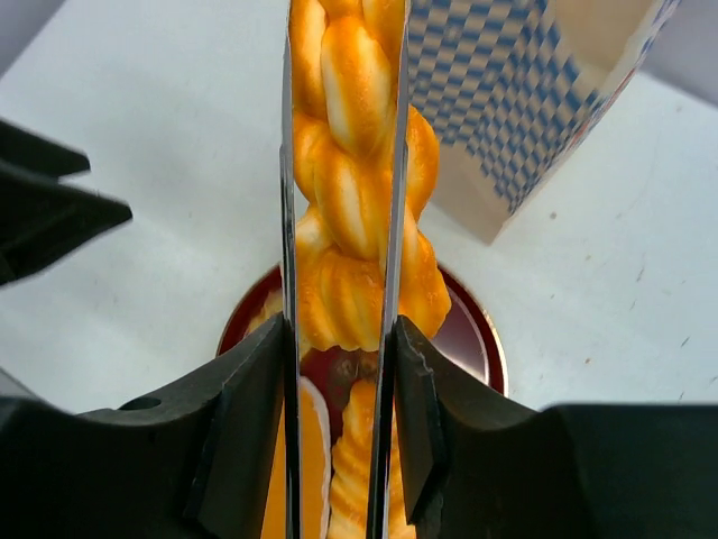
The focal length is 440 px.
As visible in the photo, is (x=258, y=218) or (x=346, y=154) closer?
(x=346, y=154)

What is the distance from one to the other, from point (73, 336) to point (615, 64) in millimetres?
569

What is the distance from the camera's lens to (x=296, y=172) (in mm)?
152

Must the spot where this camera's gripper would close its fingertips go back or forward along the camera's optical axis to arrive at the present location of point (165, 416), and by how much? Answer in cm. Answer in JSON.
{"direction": "back", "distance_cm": 8.4}

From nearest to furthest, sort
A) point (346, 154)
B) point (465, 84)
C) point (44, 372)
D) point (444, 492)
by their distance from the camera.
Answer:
point (444, 492) → point (346, 154) → point (465, 84) → point (44, 372)

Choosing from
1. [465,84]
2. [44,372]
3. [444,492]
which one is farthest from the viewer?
[44,372]

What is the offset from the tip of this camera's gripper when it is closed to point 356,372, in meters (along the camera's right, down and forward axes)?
(0.003, 0.086, 0.323)

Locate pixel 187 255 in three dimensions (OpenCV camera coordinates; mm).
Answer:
(-202, -24, 516)

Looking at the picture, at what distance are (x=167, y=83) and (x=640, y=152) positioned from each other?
0.590 meters

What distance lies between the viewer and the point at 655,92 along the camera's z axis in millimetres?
523

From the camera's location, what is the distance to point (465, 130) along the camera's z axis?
0.376 m

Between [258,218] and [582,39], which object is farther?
[258,218]

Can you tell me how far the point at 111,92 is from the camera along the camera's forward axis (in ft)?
1.869

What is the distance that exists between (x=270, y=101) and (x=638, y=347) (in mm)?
512

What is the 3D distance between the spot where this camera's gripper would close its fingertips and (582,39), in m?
0.198

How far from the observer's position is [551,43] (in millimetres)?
241

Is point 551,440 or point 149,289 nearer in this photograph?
point 551,440

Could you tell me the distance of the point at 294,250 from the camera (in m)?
0.155

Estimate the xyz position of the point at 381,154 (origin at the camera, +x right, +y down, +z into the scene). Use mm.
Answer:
(8, -41, 149)

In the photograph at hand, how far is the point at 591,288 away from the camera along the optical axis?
0.479 meters

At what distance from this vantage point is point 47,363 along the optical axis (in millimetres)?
499

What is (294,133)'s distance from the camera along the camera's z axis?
5.98 inches

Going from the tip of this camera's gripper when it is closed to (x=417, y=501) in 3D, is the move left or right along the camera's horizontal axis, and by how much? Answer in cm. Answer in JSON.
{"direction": "right", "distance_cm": 1.7}

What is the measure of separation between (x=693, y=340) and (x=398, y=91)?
1.583 ft

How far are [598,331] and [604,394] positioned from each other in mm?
66

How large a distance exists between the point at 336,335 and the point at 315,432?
0.294 meters

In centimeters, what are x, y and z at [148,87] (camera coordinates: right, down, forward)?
(-27.5, -24.7, 56.8)
